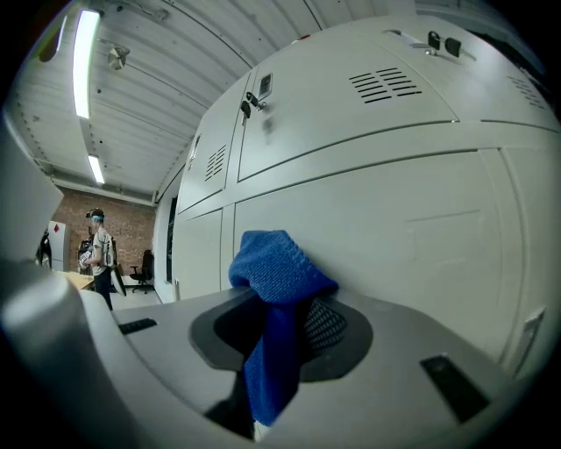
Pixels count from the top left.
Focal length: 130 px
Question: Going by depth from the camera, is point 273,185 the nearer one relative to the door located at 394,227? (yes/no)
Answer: No.

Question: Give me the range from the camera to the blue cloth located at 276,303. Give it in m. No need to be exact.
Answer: 0.08 m.

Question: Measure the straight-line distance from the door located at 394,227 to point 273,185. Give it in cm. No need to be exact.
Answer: 12 cm.

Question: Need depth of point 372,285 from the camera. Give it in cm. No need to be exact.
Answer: 8 cm.

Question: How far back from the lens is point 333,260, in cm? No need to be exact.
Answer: 10 cm.

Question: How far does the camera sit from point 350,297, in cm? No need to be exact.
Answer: 7 cm.

